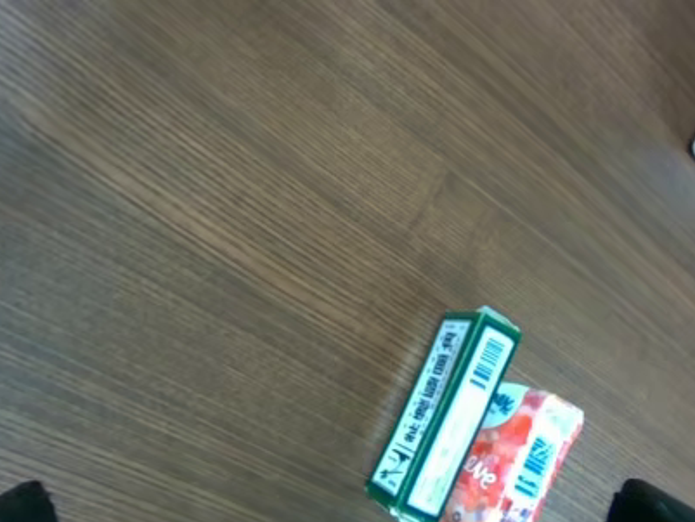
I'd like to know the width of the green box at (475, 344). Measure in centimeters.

Approx. 3.5 cm.

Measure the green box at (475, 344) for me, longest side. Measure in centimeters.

Approx. 9.7 cm.

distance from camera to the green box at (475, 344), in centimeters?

Approx. 24.5 cm.

